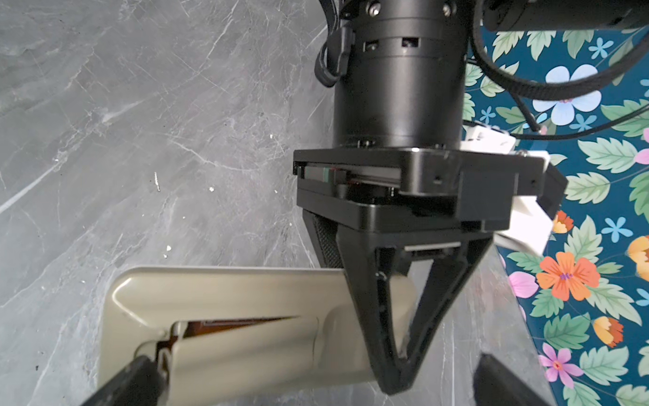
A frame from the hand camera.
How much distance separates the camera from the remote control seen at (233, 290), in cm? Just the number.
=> 12.0
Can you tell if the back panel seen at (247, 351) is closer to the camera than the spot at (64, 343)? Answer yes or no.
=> Yes
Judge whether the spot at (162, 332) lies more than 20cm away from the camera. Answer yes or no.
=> No
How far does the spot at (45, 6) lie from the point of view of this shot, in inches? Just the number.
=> 11.7
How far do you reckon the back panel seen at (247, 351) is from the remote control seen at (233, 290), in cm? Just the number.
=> 2.2
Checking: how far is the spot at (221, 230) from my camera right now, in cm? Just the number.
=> 31.9
